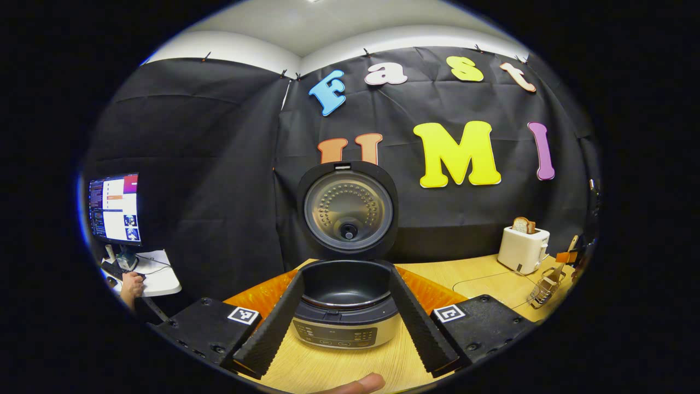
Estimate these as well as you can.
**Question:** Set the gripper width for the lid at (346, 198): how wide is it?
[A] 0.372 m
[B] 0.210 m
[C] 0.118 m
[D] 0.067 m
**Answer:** B

